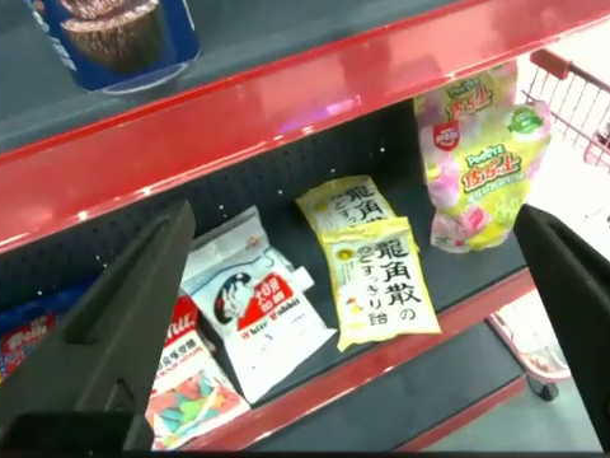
Give me the depth of point (608,113). Answer in centimeters. Round it. Format: JSON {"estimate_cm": 52}
Work out how far point (550,386) is from the camera's viewpoint. Answer in centimeters. Round it. Format: JSON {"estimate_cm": 90}
how far away is point (275,271) from the camera in this shot
Answer in centimeters. Round it. Format: JSON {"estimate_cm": 58}
Find the distance between point (487,369) and point (275,271). Answer in centimeters. Round it. Format: JSON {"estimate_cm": 58}
How far from point (550,386) is point (608,113) in centimeters? Round it. Format: JSON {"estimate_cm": 65}
What's the camera's distance to point (267,395) in centimeters? Round it. Format: JSON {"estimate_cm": 52}
